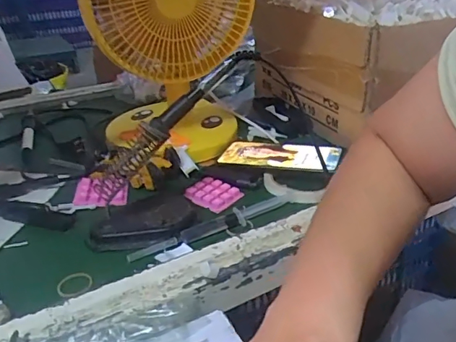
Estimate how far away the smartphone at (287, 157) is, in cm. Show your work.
Opposite edges: (223, 152), (339, 160)
Actual size parallel to the image plane ≈ 15.6 cm
Size in pixels = sqrt((339 - 223)^2 + (160 - 152)^2) = 116 px
Focal length ≈ 470 px
Distance from the camera = focal length * actual size / size in pixels = 470 * 15.6 / 116 = 63.2 cm
